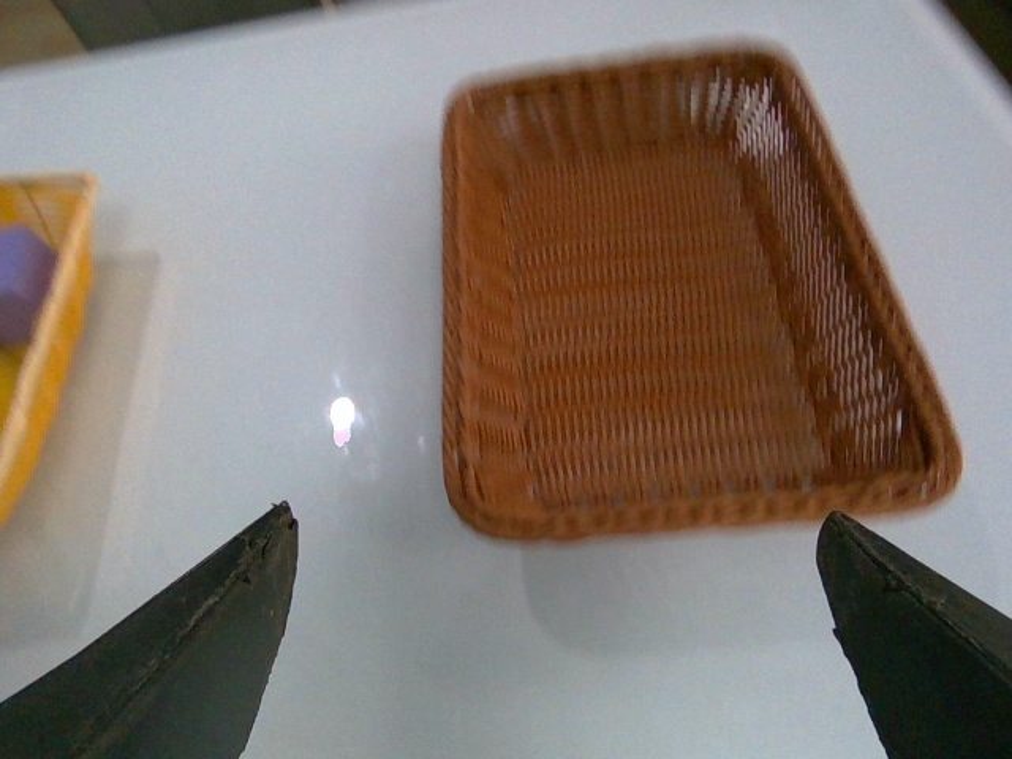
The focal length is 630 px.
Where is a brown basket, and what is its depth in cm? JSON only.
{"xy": [680, 347], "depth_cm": 39.7}
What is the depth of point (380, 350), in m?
0.433
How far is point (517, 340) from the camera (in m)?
0.410
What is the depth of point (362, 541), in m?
0.362
